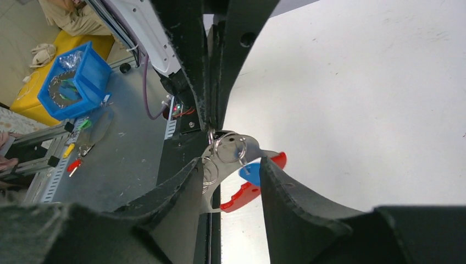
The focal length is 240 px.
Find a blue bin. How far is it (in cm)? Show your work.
Position in the image: (94, 70)
Edge pixels: (44, 107), (105, 61)
Size in the image = √((105 − 44)² + (107 − 61)²) = 76 px
Physical size ≈ 24.8 cm
Distance from the camera = focal length × physical size ÷ size in the image = 240 × 24.8 ÷ 76 = 78.3 cm
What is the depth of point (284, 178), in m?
0.107
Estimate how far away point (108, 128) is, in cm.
70.4
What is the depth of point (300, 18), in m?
0.646
